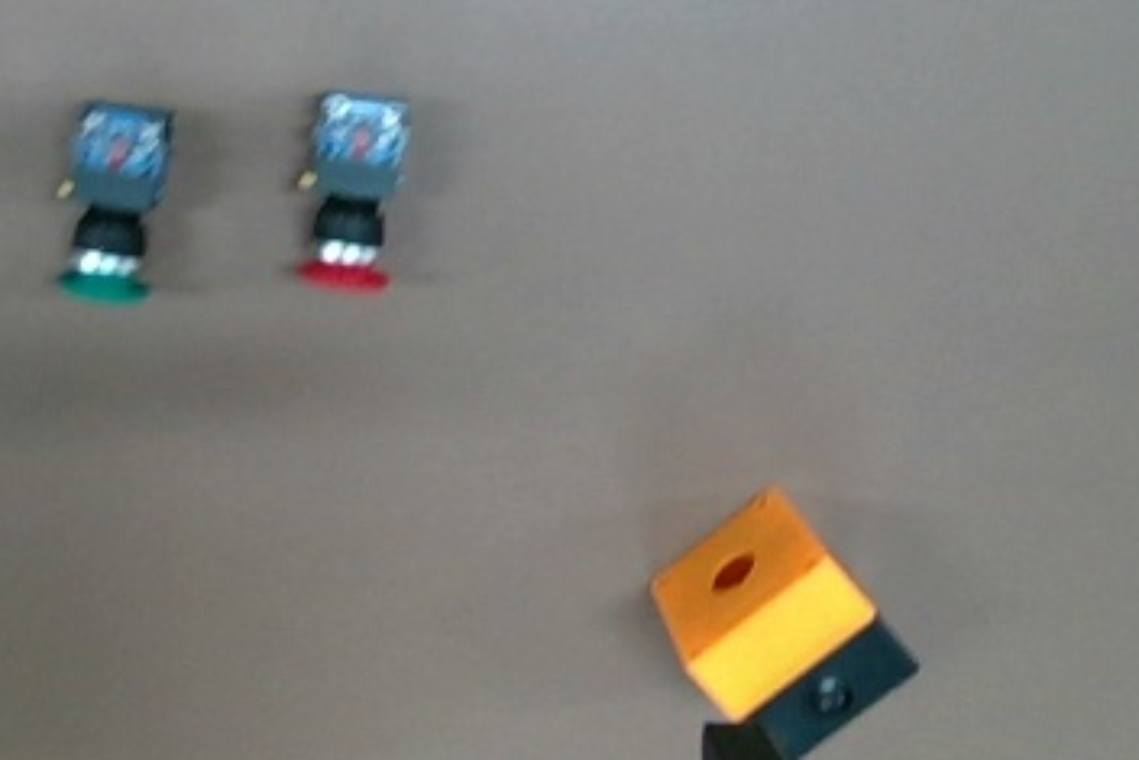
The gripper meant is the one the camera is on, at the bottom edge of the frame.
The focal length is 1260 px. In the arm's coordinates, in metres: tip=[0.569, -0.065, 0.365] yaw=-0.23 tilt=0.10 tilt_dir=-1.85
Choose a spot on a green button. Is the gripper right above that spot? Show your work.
Green button: pixel (111, 202)
Spot straight below the gripper: (387, 242)
Offset right in the image ≈ -0.109 m
Offset up in the image ≈ 0.023 m
Image right, in the arm's axes = (cos(yaw), sin(yaw)) = (cos(-0.23), sin(-0.23)) = (0.974, -0.228)
Image up, in the arm's axes = (-sin(yaw), cos(yaw)) = (0.228, 0.974)
Move = offset right × image right + offset up × image up = -0.109 × (0.974, -0.228) + 0.023 × (0.228, 0.974) = (-0.101, 0.047) m
Target = tip + move = (0.569, -0.065) + (-0.101, 0.047) = (0.468, -0.018) m
Distance to move = √((-0.101)² + 0.047²) = 0.111 m
Lined up (within 0.02 m)? 0.111 ≥ 0.02, so no
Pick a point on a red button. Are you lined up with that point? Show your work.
Red button: pixel (347, 195)
Spot straight below the gripper: (387, 242)
Offset right in the image ≈ -0.015 m
Offset up in the image ≈ 0.022 m
Image right, in the arm's axes = (cos(yaw), sin(yaw)) = (cos(-0.23), sin(-0.23)) = (0.974, -0.228)
Image up, in the arm's axes = (-sin(yaw), cos(yaw)) = (0.228, 0.974)
Move = offset right × image right + offset up × image up = -0.015 × (0.974, -0.228) + 0.022 × (0.228, 0.974) = (-0.010, 0.025) m
Target = tip + move = (0.569, -0.065) + (-0.010, 0.025) = (0.559, -0.040) m
Distance to move = √((-0.010)² + 0.025²) = 0.027 m
Lined up (within 0.02 m)? 0.027 ≥ 0.02, so no
